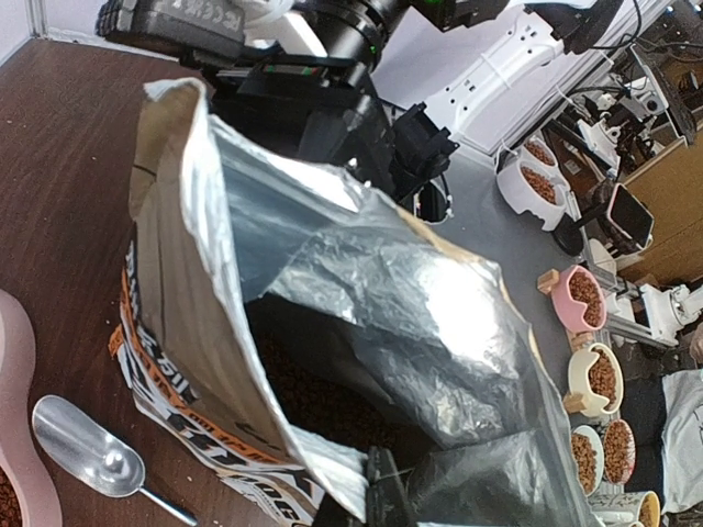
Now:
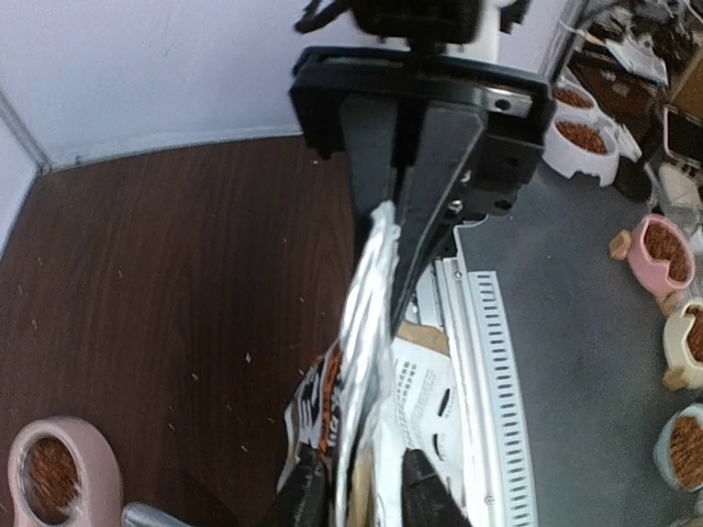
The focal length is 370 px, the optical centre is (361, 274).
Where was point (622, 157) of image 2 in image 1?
[566, 214]
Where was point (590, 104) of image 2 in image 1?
[551, 163]
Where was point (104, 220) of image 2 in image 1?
[91, 104]
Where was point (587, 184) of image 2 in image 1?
[531, 225]
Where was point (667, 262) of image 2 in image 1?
[585, 304]
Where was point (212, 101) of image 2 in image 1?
hidden
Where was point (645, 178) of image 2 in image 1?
[579, 237]
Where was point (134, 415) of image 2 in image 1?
[69, 302]
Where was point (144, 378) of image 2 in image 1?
[91, 266]
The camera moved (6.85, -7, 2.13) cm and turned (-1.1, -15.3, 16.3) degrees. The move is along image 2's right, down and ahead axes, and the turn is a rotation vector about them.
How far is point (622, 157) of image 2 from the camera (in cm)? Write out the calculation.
Match in image 1: (566, 214)
Lens distortion: too large to triangulate
Depth ≈ 57.1 cm
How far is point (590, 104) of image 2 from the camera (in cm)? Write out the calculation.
Match in image 1: (551, 163)
Lens distortion: too large to triangulate
Depth ≈ 58.9 cm
